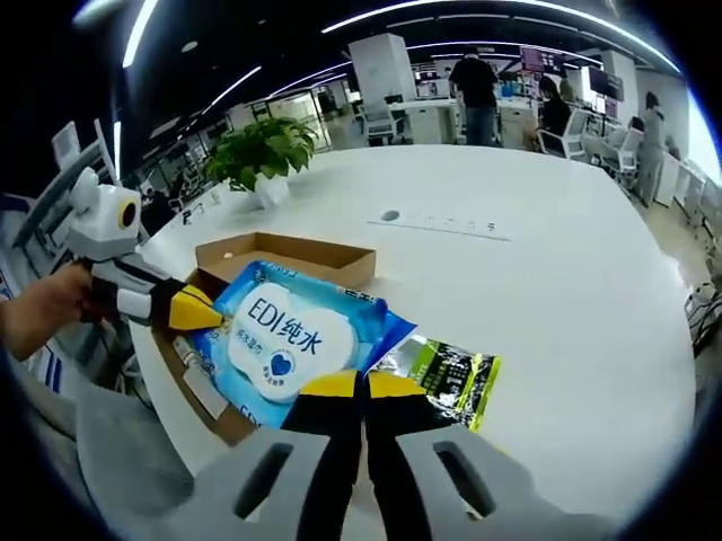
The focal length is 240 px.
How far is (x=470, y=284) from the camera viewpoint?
31.4cm

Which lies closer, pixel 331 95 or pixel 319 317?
pixel 319 317

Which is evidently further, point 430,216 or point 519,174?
point 519,174

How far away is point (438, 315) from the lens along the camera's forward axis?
293 millimetres

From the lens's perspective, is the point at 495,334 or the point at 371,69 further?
the point at 371,69

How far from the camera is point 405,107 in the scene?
8.378 ft

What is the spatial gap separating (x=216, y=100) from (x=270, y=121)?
622.6 centimetres

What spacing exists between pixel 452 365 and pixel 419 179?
52.0cm

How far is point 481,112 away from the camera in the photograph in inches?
75.69

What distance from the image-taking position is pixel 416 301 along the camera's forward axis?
31.8 centimetres

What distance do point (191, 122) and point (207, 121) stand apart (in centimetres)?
47.8

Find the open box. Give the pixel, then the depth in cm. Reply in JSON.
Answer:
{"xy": [288, 254], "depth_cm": 44.0}

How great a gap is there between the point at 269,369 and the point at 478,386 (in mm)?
206

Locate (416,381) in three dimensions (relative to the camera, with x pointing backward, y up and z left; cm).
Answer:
(-23.1, -12.5, -6.0)

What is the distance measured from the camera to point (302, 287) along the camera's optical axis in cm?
16.9

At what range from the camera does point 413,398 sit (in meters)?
0.081

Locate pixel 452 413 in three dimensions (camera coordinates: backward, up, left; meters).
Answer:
(-0.195, -0.149, -0.092)

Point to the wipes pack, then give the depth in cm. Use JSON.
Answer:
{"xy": [288, 338], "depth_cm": 14.6}

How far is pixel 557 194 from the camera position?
42.4 cm
